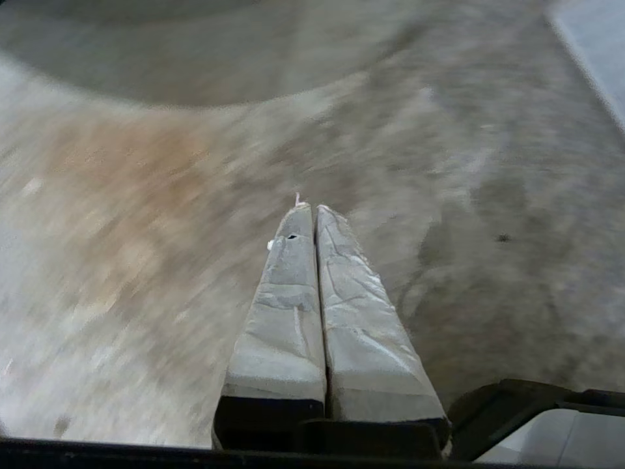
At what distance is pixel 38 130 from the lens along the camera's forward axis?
584 mm

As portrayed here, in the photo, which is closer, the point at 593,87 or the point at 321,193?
the point at 321,193

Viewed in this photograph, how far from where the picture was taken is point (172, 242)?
0.58m

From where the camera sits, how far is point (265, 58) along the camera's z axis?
0.62 metres

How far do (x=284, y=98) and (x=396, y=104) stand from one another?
0.540 ft

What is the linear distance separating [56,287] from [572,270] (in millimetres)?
734

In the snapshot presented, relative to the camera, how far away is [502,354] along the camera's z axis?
0.61 metres

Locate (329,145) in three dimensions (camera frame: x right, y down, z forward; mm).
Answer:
(22, -129, 620)

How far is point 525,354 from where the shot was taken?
0.61m

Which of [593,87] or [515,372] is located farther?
[593,87]

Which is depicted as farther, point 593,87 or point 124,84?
point 593,87

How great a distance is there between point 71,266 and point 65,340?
0.10 meters

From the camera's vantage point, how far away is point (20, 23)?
0.60 metres

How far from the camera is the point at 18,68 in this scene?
1.937 feet

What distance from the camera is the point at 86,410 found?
1.808ft

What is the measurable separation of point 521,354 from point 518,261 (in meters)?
0.13

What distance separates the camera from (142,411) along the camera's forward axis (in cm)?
55.7

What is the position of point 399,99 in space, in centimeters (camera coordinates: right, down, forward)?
(12.5, -19.8, 63.6)

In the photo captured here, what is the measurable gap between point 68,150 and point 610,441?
0.73 m

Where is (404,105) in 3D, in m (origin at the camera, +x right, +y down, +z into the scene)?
(0.133, -0.190, 0.636)

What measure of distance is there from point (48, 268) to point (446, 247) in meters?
0.57
